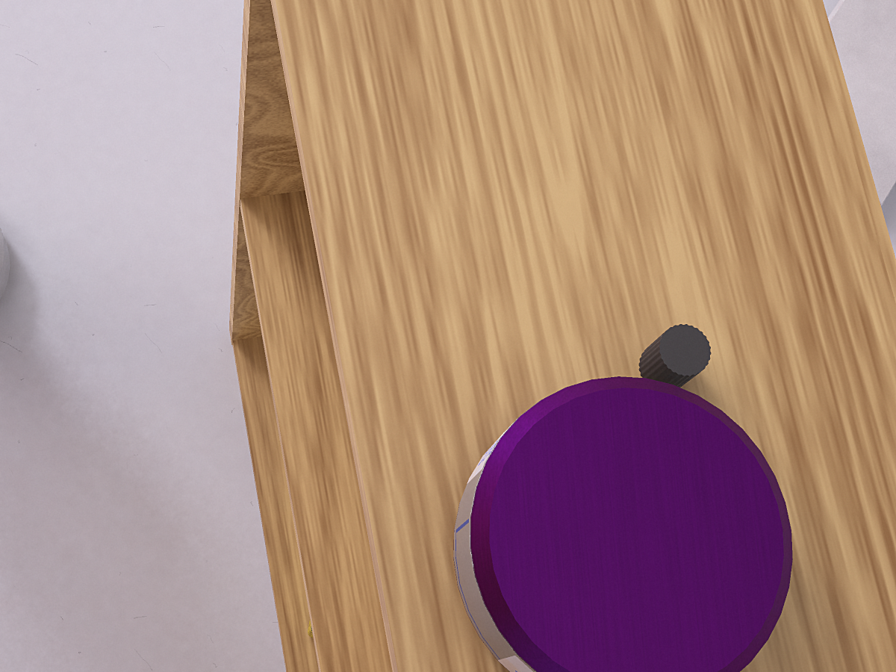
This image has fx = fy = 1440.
In this image, the depth of pixel (227, 644) is roughly 87.0 centimeters.
As far as I can tell, pixel (264, 437) is 89.7 centimeters from the camera.
From the viewpoint of this photo, pixel (721, 336) is 42.0 centimeters away.
